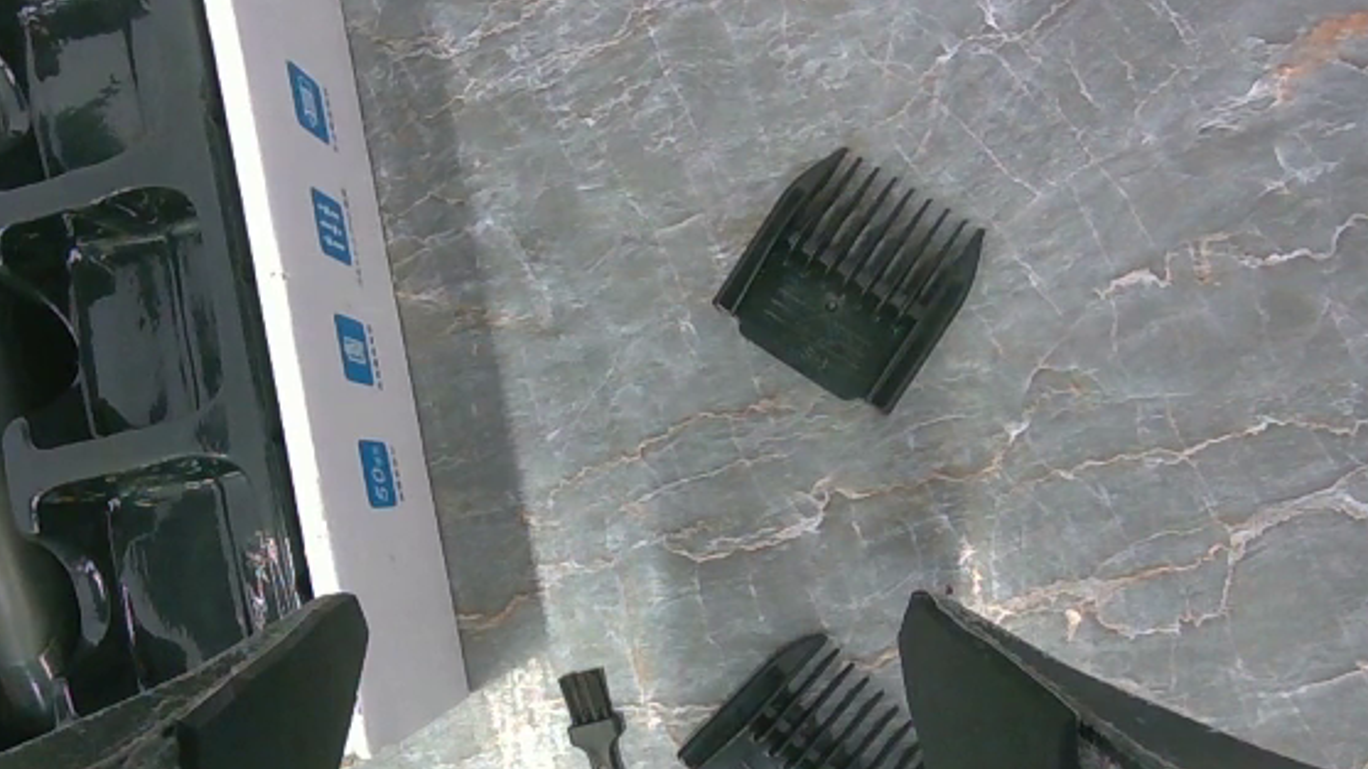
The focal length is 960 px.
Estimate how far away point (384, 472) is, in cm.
22.2
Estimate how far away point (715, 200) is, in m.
0.237
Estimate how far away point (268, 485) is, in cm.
19.8
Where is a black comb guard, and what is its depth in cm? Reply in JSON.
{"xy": [853, 278], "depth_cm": 22.2}
